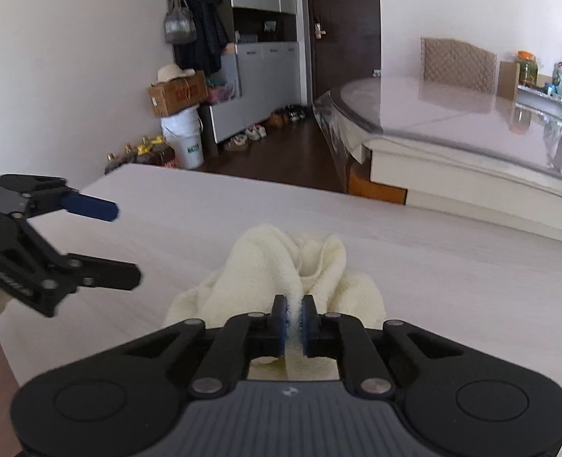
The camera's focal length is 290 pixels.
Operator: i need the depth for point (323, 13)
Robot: About 2.70 meters from the camera.
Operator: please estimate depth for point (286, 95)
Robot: About 3.04 meters.
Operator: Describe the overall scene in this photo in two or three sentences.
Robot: A black robotic gripper is positioned over a pale tabletop, with a crumpled cream cloth at its fingers and part of another gripper visible at the left edge. Behind the table is a room with a dark door, light cabinets, shoes on the floor and a brown box on top of a white bucket. To the right is another surface with a shiny covering and a chair behind it.
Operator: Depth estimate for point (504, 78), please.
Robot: It's roughly 0.98 meters from the lens.
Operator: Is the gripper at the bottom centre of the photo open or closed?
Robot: Closed, or nearly so.
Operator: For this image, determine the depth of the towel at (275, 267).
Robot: Its depth is about 0.18 meters.
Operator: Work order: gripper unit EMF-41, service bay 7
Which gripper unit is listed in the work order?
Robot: The work order lists gripper unit EMF-41.
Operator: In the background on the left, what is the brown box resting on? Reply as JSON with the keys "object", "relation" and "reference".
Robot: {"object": "brown box", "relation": "on", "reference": "white bucket"}
